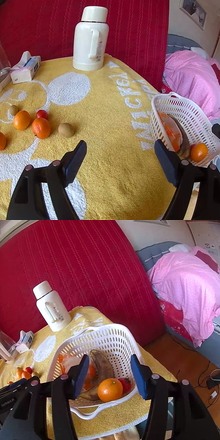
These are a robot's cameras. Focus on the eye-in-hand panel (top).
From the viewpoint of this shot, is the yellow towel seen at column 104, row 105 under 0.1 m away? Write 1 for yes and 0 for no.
0
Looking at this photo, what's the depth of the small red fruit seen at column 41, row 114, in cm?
about 18.7 cm
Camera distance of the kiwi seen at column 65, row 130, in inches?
about 6.9 in
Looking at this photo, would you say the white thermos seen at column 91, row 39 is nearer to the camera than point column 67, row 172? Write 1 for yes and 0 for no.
0
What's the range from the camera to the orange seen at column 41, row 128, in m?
about 0.156 m
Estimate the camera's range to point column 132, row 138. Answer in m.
about 0.203 m
